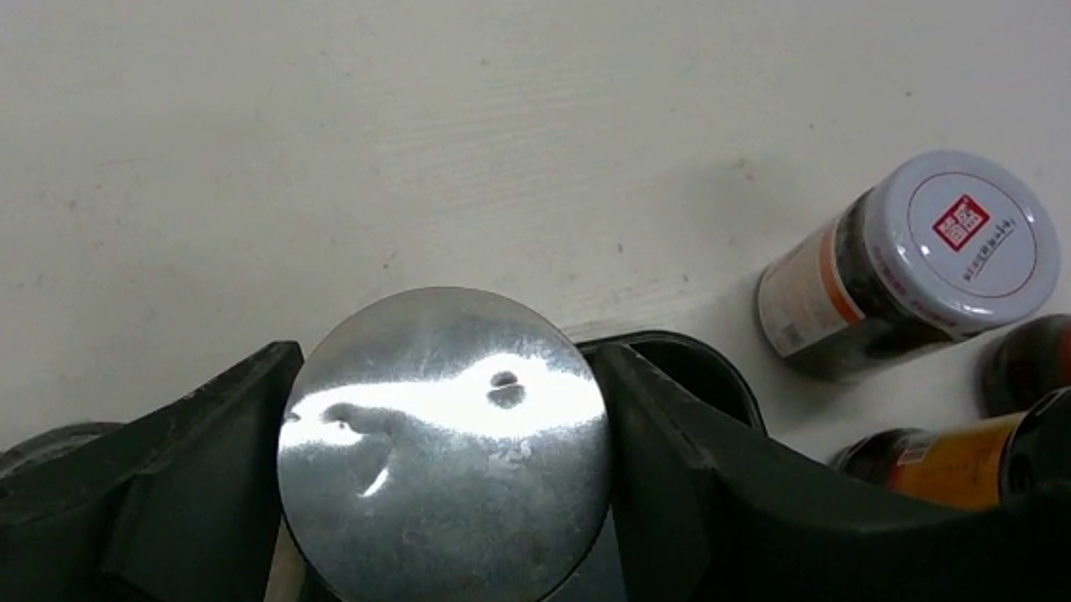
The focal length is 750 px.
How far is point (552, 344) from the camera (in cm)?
13.4
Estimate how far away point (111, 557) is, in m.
0.074
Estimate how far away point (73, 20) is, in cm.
34.1
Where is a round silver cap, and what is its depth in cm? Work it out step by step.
Pixel: (443, 457)
Endpoints: (277, 461), (609, 461)
Size in pixels = 609 - 277 = 332 px
Actual size ≈ 5.6 cm
Distance from the camera = focal length · actual size / size in pixels = 750 · 5.6 / 332 = 12.7 cm
